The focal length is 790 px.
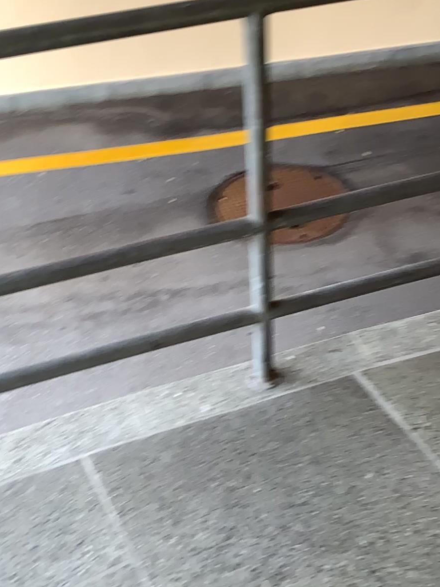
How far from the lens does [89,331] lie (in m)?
3.44

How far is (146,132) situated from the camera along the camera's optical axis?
5.03 metres

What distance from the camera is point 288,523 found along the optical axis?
1651 mm

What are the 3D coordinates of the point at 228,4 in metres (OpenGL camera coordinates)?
(0.02, 0.48, -1.35)

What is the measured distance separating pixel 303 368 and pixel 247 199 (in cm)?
59

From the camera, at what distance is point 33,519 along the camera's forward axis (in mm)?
1695

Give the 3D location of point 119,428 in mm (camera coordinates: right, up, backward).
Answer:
(-238, -322, -1887)

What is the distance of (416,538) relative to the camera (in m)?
1.60

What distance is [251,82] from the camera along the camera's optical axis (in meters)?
1.46

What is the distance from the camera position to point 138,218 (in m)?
4.24

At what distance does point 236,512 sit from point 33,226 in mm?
2858

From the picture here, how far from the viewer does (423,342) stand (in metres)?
2.04

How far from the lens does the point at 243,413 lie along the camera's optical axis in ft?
6.24

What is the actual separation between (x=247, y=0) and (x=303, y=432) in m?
0.97

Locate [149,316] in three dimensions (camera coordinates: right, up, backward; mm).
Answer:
(-305, -100, -3471)
